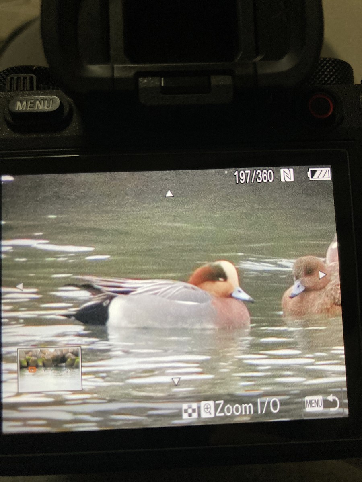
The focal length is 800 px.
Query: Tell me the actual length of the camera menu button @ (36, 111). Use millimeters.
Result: About 14mm.
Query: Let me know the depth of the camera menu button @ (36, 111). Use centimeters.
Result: Maybe 17.5cm.
